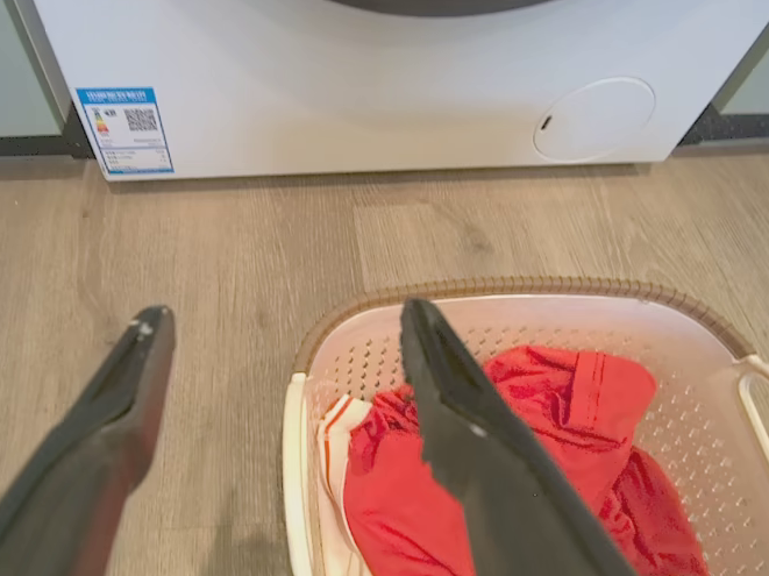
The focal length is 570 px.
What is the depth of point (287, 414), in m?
0.312
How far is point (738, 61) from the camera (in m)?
0.515
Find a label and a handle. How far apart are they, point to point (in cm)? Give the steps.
Label: at (122, 116), depth ~ 52.9 cm
Handle: at (757, 367), depth ~ 34.0 cm
Offset across the image ~ 48.3 cm
Depth offset = 52.9 - 34.0 = 18.9 cm
Distance = sqrt(offset across the image**2 + depth offset**2) = sqrt(48.3**2 + 18.9**2) = 51.9 cm
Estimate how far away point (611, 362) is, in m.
0.407
